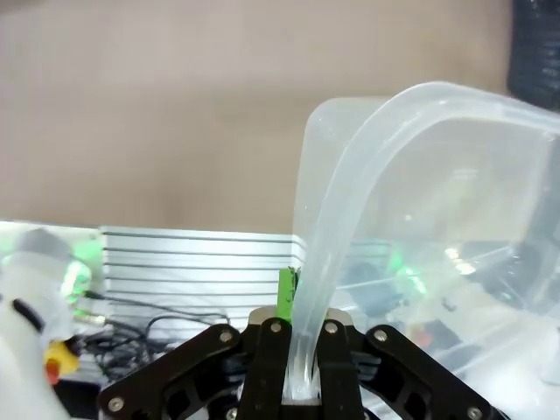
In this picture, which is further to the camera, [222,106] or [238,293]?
[238,293]

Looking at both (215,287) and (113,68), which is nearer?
(113,68)

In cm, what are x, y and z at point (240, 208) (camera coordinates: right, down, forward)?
(-4.9, -0.7, 38.6)

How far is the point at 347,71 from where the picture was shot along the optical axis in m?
0.353

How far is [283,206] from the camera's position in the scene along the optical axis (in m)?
0.402

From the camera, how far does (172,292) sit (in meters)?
0.565

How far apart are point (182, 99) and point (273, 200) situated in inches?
6.46

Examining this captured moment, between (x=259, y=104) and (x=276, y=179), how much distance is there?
0.094 meters

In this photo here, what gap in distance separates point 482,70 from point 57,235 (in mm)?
756

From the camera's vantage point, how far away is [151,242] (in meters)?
0.518

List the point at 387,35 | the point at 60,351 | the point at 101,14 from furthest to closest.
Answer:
the point at 60,351
the point at 387,35
the point at 101,14

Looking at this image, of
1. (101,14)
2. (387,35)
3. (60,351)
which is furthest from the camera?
(60,351)

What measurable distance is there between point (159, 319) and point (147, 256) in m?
0.143

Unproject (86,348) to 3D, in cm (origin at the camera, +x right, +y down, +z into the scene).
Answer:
(-40.3, 27.8, 53.2)

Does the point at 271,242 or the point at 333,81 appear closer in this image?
the point at 333,81

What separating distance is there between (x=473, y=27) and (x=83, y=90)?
54.9cm

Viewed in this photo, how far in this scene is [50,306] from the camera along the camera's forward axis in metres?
0.362

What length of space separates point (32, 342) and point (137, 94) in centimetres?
32.6

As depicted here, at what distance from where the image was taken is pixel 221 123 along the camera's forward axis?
338 millimetres

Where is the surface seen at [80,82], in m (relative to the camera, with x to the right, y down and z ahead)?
(-0.213, -0.141, 0.270)

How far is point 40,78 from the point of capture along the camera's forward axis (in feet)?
0.823

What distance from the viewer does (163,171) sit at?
339 millimetres

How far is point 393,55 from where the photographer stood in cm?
35.9
